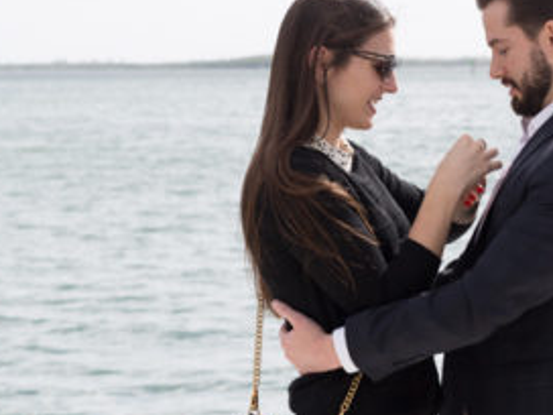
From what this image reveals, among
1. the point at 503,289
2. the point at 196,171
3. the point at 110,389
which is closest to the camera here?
the point at 503,289

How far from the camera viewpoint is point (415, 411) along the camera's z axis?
2.58 meters

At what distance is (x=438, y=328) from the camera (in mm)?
2340

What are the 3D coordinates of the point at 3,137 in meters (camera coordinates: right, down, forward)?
(-14.17, -3.64, 78.39)

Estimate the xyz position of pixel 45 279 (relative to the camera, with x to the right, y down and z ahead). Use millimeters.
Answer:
(-3930, 1229, 25801)

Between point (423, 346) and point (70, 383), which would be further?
point (70, 383)

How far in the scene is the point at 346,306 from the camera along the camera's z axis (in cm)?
251

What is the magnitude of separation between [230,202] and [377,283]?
38314 mm

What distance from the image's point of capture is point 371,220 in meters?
2.61

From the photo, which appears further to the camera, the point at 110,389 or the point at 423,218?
the point at 110,389

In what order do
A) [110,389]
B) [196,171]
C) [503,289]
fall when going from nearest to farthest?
[503,289] < [110,389] < [196,171]

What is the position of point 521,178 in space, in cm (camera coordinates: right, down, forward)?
(39, -5, 243)

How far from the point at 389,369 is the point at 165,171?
51.0m

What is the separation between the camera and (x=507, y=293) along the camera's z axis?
2315mm

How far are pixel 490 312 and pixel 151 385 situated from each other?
14.4 m

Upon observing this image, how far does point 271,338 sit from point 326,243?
628 inches

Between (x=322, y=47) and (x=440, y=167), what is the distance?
292 millimetres

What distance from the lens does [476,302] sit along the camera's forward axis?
232 centimetres

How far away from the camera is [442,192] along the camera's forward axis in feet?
8.06

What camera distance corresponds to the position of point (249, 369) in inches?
701

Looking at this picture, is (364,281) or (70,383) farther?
(70,383)

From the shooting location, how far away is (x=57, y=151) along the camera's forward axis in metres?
65.8

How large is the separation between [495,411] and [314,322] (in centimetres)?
33
